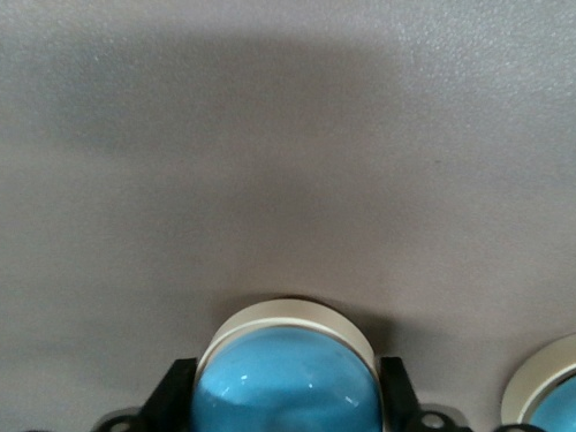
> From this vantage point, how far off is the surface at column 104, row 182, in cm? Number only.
14.5
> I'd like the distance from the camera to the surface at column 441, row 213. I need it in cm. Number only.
13.5
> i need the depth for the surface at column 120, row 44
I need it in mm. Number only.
131
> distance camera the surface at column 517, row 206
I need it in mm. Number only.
132
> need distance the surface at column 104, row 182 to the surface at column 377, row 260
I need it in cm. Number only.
9.0
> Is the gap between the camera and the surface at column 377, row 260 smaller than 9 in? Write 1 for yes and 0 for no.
1
